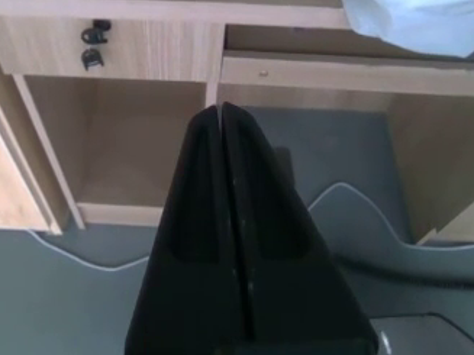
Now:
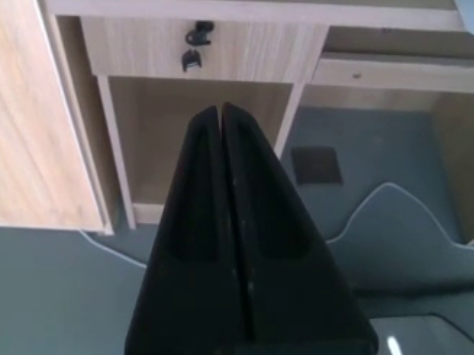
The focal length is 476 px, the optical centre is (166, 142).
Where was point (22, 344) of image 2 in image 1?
out of view
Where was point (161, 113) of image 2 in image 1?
[112, 114]
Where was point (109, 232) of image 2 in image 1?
[57, 232]
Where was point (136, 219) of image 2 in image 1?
[84, 219]
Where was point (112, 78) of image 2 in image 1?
[27, 77]
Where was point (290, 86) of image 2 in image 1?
[204, 84]
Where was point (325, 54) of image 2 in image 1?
[227, 52]
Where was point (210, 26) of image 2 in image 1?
[108, 25]
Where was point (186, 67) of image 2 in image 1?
[88, 66]
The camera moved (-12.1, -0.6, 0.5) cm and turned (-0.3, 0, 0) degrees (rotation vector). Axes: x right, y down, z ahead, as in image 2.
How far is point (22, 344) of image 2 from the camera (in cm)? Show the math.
In image 1: out of view, so can't triangulate
Depth by eye: about 99.6 cm
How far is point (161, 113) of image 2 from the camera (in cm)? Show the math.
In image 1: (112, 114)
Lens distortion: small
Without the rotation = (112, 114) rotated by (0.3, 0, 0) degrees = (112, 111)
Shift in x = 112 - 161 = -49 px
Pixels from centre = 112 - 166 = -54 px
Depth = (focal length * move right - pixels from centre * move ahead) / shift = (476 * (-12.1) - (-54) * 0.5) / (-49) = (-5759.6 - (-27)) / (-49) = -5732.6 / (-49) = 117.0 cm
